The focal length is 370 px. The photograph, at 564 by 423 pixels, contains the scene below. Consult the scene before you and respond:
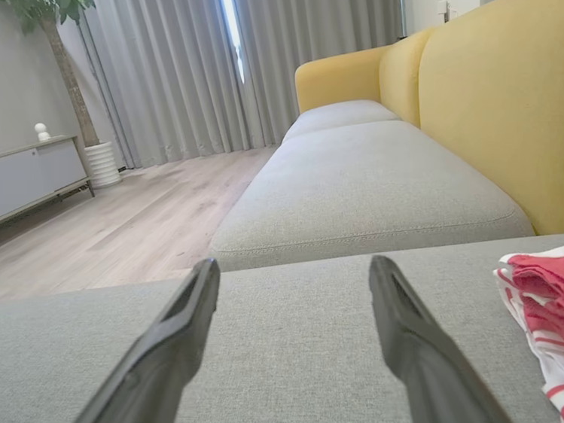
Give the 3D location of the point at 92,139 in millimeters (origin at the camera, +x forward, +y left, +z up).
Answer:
(3357, 1676, 632)

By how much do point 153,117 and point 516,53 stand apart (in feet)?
12.269

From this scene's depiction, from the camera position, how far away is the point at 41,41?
10.353 feet

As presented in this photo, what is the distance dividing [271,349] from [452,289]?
6.85 inches

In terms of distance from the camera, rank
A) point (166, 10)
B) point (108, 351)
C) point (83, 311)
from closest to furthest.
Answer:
point (108, 351)
point (83, 311)
point (166, 10)

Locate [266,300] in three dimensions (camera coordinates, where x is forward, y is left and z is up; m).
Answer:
(0.369, 0.016, -0.090)

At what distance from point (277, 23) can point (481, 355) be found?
368.0 cm

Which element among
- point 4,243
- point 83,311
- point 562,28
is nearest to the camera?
point 83,311

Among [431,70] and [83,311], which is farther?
[431,70]

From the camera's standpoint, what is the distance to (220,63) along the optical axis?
364.6cm

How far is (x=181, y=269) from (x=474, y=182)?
107.3 cm

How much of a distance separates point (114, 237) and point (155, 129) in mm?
2270

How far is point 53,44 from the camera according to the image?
10.140ft

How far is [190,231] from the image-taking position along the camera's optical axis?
179.4 centimetres

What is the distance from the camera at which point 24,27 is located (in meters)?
2.949

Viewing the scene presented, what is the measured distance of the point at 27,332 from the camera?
40.5 cm

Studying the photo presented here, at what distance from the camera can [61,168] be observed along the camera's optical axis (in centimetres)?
271.9

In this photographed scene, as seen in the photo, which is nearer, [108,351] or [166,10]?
[108,351]

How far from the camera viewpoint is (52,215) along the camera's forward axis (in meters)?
2.672

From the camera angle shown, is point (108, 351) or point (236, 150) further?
point (236, 150)

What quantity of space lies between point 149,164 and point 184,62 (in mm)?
1110

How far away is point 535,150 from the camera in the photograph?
1.934ft

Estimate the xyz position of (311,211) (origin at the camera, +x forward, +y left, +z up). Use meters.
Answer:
(0.674, -0.054, 0.000)
